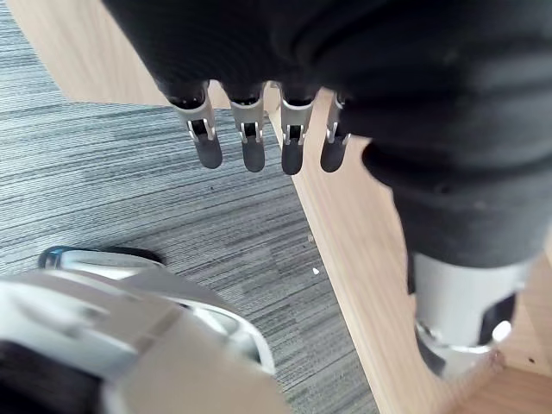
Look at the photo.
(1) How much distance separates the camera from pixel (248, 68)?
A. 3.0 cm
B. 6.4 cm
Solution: B
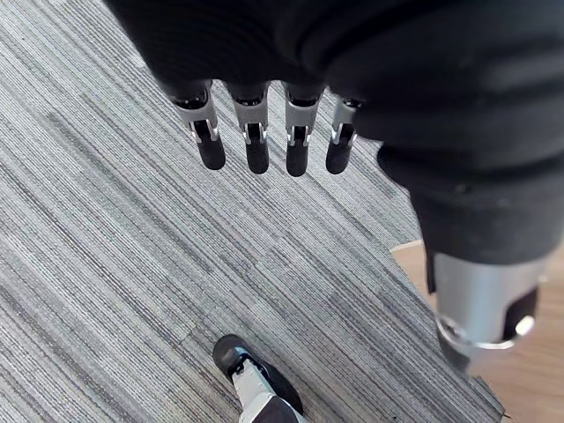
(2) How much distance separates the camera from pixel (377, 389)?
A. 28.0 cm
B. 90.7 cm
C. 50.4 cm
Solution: C
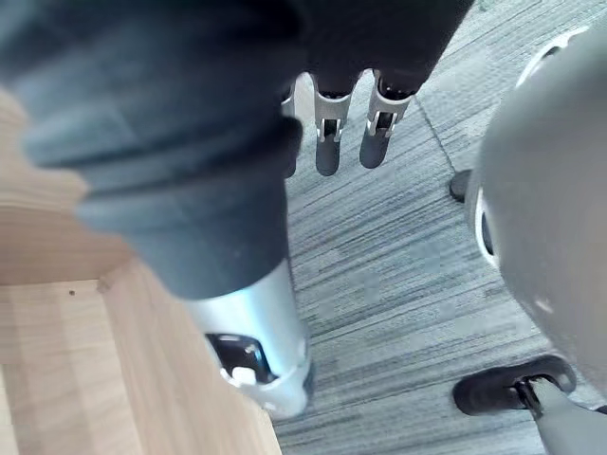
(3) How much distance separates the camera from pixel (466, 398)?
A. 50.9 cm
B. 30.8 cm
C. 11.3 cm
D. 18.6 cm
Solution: A
